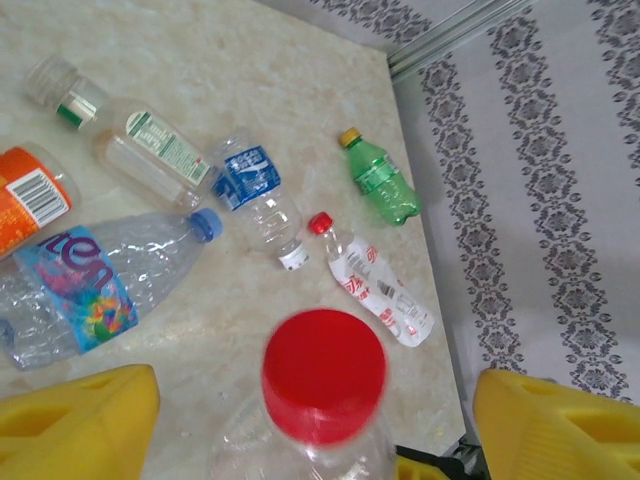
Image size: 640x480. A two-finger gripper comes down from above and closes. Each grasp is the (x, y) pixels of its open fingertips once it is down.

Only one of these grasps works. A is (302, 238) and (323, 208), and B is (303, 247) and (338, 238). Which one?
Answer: A

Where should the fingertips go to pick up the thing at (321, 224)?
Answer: [[309, 208], [320, 241]]

